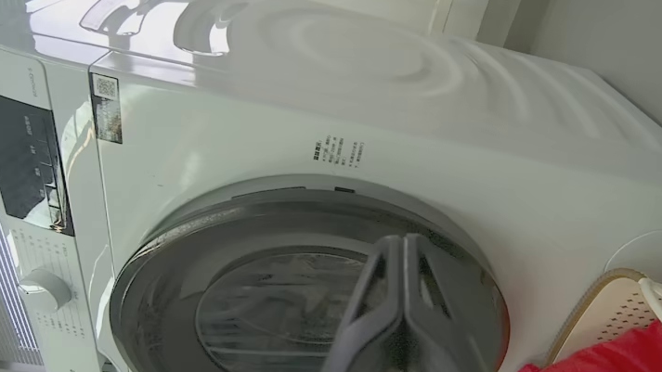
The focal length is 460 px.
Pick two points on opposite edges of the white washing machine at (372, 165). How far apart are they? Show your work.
Real span ≈ 88.2 cm
Edges: (12, 246), (633, 107)
Span in the image = √((633 − 12)² + (246 − 107)²) = 636 px
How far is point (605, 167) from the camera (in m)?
0.496
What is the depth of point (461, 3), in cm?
134.5
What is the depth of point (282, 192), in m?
0.446
